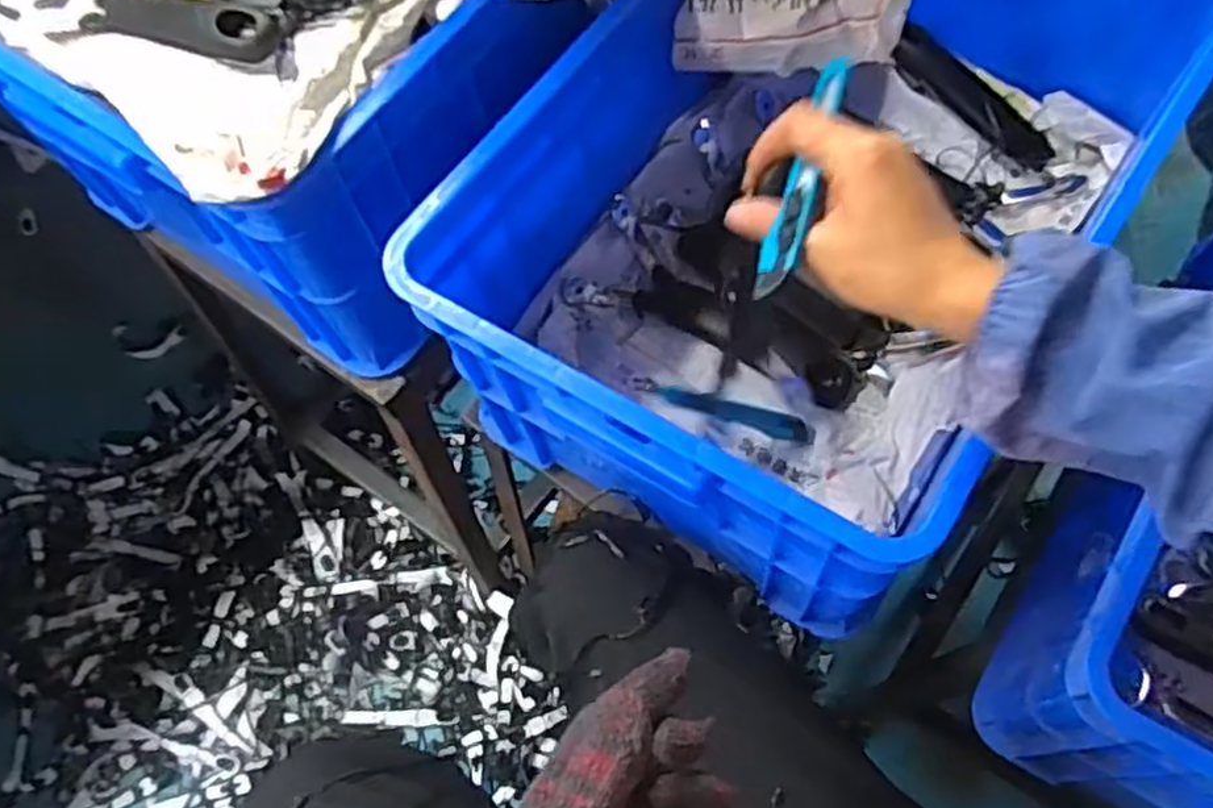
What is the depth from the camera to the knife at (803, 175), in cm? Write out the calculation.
Edge pixels: (845, 60), (765, 299)
Physical span parallel to the image plane ≈ 12.0 cm
Span in the image = √((845 − 765)² + (299 − 60)²) = 252 px
Focal length ≈ 880 px
Distance = focal length × physical span ÷ span in the image = 880 × 12.0 ÷ 252 = 41.9 cm
